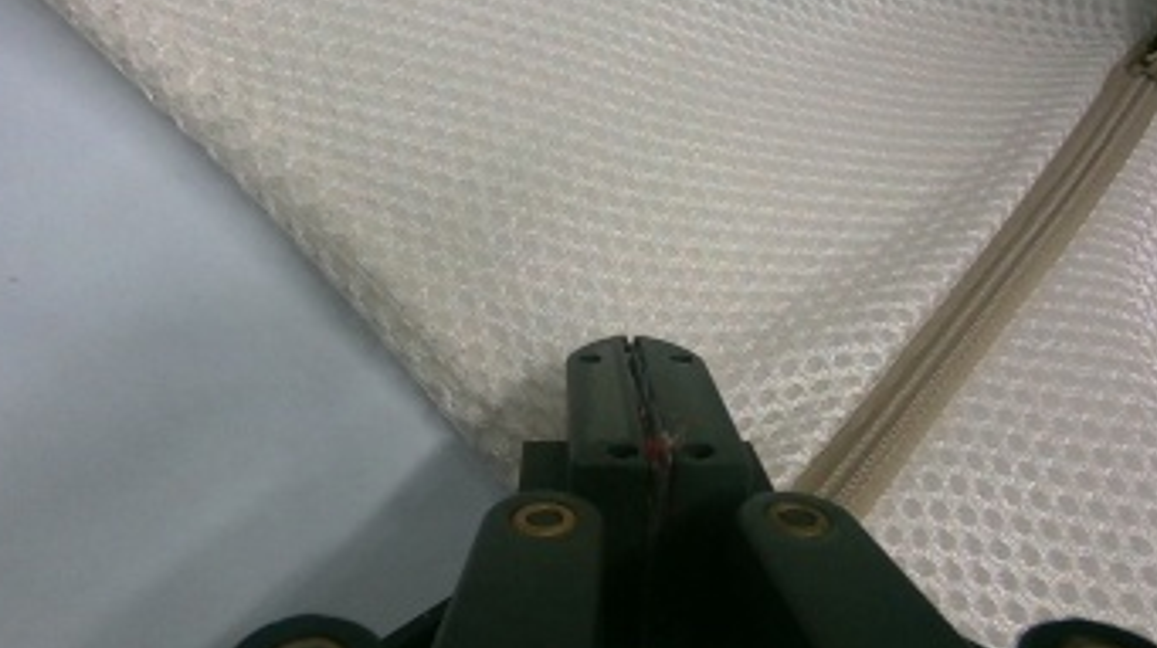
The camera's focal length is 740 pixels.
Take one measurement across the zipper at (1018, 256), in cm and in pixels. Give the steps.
Real size ≈ 1.1 cm
Edges: (995, 238), (1041, 274)
Apparent size = √((1041 - 995)² + (274 - 238)²) = 58 px
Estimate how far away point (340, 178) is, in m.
0.12
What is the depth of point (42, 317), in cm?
10.4
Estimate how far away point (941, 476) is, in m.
0.11
